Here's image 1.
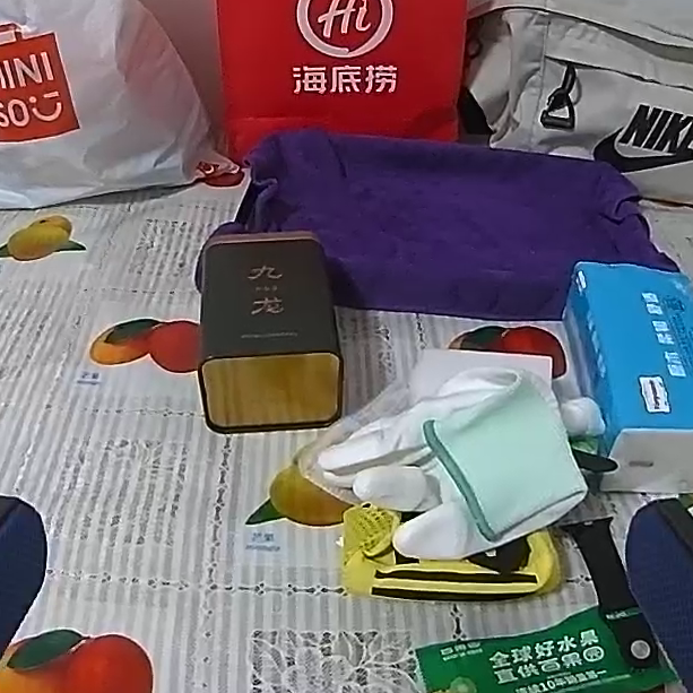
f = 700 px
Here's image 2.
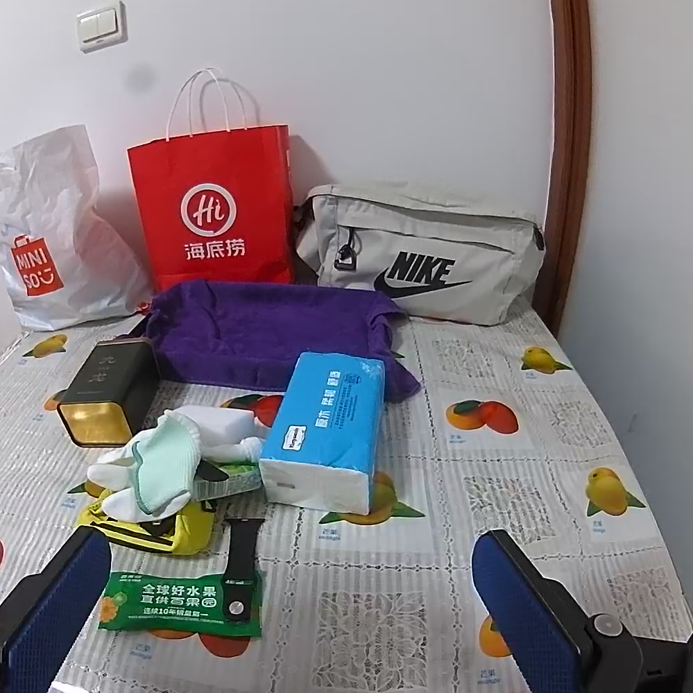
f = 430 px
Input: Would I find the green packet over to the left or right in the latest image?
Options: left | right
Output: left
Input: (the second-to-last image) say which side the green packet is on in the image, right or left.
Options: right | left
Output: right
